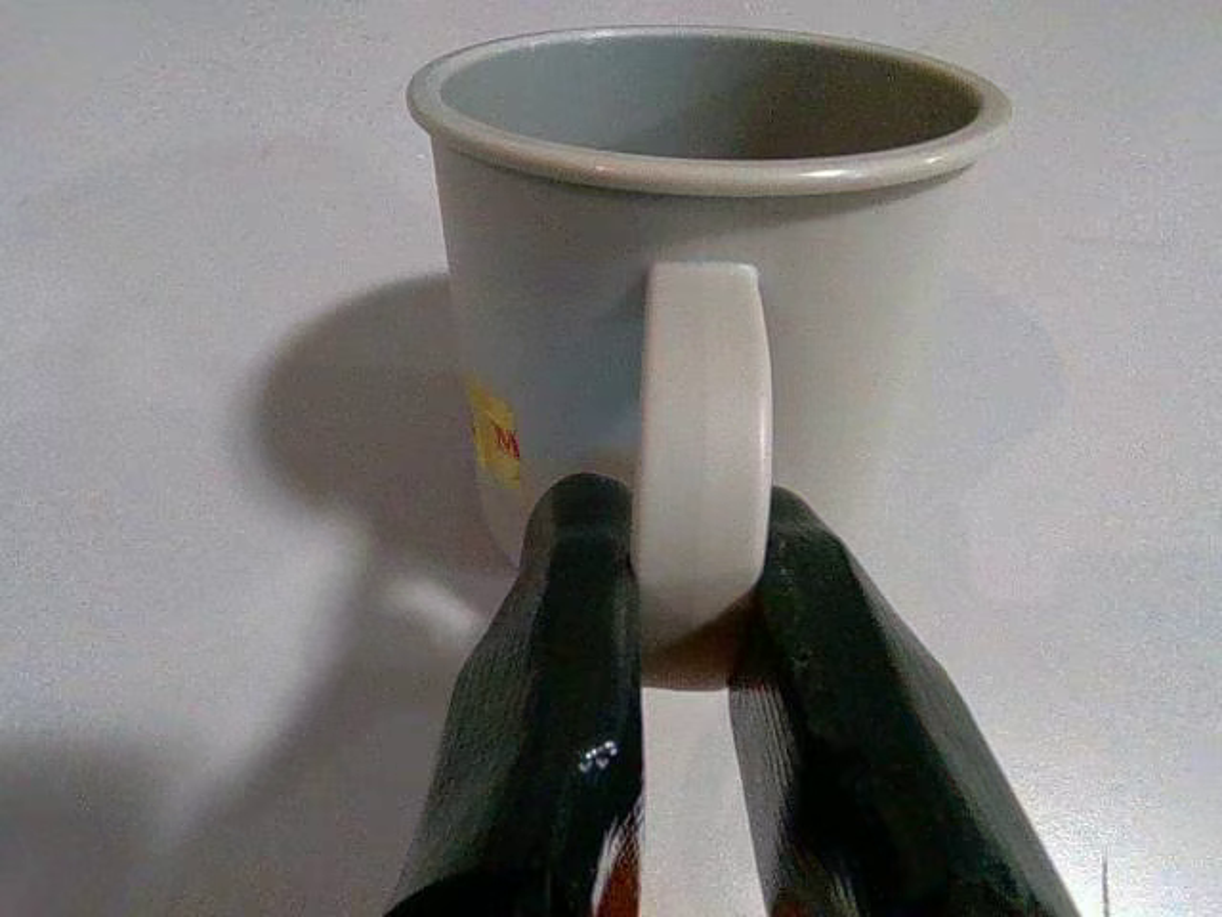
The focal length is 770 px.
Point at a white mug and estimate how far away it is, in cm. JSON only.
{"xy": [694, 218], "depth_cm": 8.8}
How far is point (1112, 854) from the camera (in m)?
0.120
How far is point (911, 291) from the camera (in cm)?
10.7
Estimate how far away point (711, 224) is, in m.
0.088
